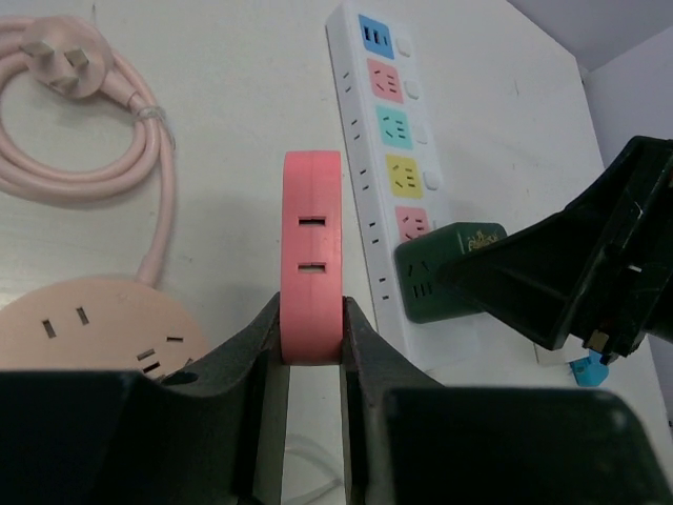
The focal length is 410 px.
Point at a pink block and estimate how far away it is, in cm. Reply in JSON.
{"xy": [311, 305], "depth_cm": 10.8}
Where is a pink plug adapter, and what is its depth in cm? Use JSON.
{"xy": [82, 323], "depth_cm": 17.3}
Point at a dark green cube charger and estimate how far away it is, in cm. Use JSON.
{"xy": [431, 302], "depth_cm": 25.7}
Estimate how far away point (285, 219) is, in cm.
11.1
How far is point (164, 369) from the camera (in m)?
0.187
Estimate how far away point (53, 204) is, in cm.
20.2
